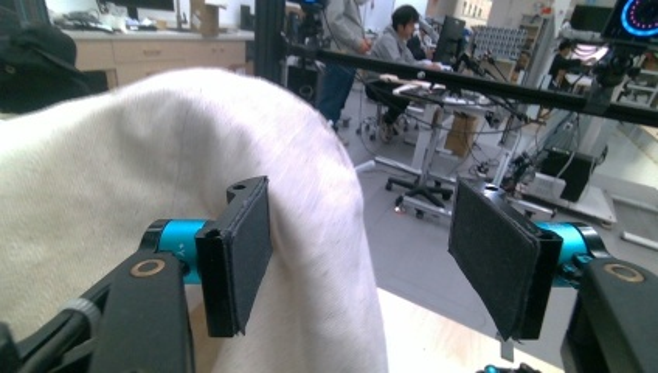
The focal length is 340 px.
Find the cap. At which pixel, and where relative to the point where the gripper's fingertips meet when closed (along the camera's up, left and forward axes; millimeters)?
(34,70), offset (390, 992, 1005)

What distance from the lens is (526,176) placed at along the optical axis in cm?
280.5

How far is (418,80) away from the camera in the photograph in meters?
1.05

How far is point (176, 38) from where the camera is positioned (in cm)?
276.8

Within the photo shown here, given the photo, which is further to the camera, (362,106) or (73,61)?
(362,106)

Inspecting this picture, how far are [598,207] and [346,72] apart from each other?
2347mm

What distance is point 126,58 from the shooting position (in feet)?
7.94

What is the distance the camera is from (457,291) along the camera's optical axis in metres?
1.71

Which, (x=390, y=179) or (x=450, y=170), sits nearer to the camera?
(x=390, y=179)

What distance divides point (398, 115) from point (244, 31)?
1931 mm

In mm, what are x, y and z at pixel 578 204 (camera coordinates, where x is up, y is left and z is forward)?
(-154, -1988, 2644)

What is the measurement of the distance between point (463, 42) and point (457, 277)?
173.1cm

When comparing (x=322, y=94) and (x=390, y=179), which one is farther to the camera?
(x=322, y=94)

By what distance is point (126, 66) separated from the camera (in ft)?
7.98

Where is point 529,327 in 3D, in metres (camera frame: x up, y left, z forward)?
(-0.031, -0.044, 0.073)

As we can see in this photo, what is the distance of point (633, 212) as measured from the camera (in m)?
2.79

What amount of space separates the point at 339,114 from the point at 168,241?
10.832 feet

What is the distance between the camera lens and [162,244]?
7.7cm
